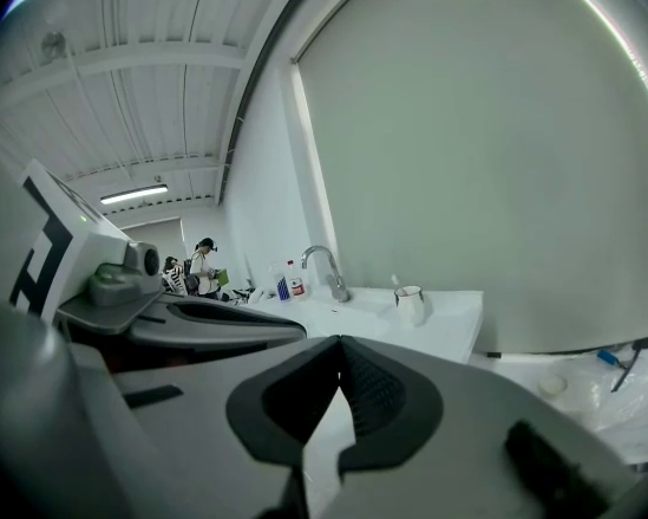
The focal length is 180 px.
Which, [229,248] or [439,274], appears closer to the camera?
[439,274]

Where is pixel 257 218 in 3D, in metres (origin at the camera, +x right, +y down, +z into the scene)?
(-0.654, -0.400, 1.684)

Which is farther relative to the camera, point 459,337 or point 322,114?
point 322,114

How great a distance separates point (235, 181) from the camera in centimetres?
229.8

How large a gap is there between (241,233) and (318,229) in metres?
1.87

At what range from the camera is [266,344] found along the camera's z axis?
92 mm

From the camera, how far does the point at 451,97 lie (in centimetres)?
38.8

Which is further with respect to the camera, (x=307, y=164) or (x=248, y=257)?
(x=248, y=257)

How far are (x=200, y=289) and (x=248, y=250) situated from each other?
32.21 inches

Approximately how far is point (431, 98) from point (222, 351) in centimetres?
85.1

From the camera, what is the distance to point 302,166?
0.98 metres

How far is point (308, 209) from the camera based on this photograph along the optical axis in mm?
987

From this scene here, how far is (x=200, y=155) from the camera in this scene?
2.32 metres

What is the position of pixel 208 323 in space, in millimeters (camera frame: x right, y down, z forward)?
(-59, 33, 82)

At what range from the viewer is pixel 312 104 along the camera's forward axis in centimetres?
93.8

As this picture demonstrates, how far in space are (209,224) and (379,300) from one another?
14.615 feet

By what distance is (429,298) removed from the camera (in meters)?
0.47
